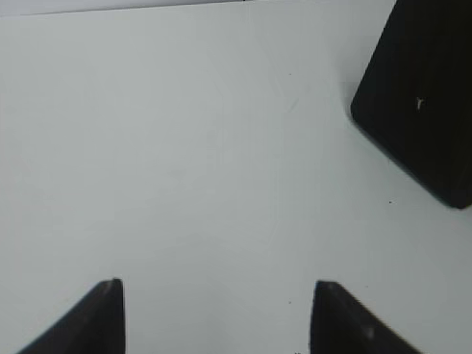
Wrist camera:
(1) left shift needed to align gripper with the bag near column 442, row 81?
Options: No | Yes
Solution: No
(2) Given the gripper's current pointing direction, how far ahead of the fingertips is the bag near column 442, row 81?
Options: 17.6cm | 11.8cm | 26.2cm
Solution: 26.2cm
